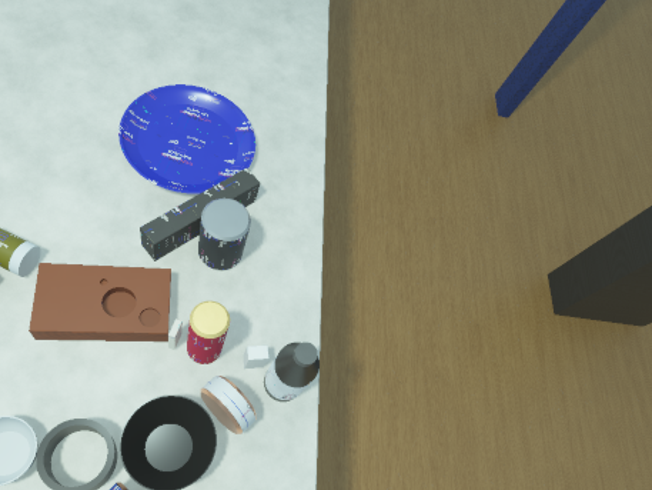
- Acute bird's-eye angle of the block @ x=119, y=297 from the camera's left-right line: 5°
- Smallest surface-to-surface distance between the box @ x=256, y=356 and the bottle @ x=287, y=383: 8 millimetres
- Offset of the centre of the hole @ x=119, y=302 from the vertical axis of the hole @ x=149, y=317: 50 millimetres
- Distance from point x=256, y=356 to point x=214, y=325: 107 millimetres
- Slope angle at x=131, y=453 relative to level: 63°
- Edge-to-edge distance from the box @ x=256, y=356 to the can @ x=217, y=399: 46 millimetres
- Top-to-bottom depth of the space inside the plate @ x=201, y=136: 18 millimetres
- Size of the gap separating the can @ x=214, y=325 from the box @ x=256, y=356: 34 millimetres
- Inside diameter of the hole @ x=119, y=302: 48 millimetres
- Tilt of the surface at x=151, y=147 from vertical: 90°
